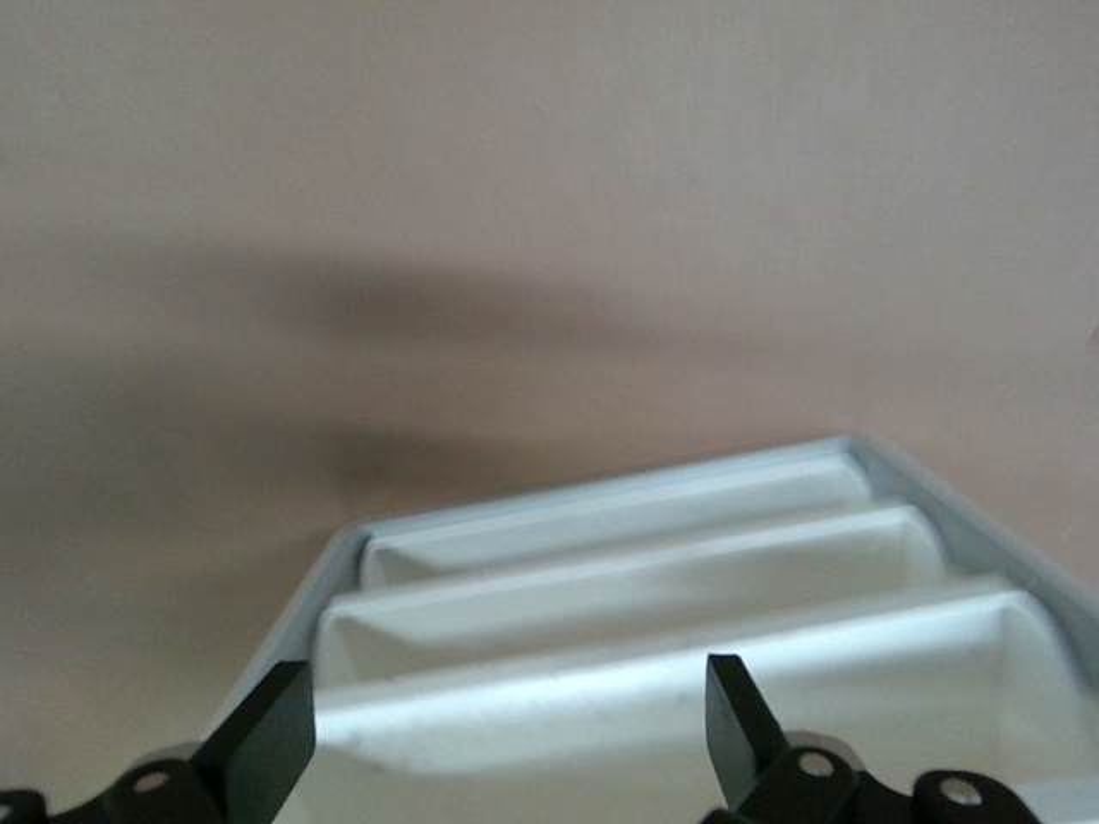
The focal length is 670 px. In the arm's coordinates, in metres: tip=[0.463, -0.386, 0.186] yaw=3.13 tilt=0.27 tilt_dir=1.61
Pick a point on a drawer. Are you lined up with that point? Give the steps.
Drawer: pixel (687, 689)
Spot straight below the gripper: (528, 409)
Offset right in the image ≈ 0.053 m
Offset up in the image ≈ -0.042 m
Image right, in the arm's axes = (cos(yaw), sin(yaw)) = (cos(3.13), sin(3.13)) = (-1.000, 0.012)
Image up, in the arm's axes = (-sin(yaw), cos(yaw)) = (-0.012, -1.000)
Move = offset right * image right + offset up * image up = 0.053 * (-1.000, 0.012) + (-0.042) * (-0.012, -1.000) = (-0.052, 0.043) m
Goal = tip + move = (0.463, -0.386) + (-0.052, 0.043) = (0.411, -0.343) m
Distance to move = sqrt((-0.052)^2 + 0.043^2) = 0.067 m
Lined up (within 0.02 m)? 0.067 >= 0.02, so no
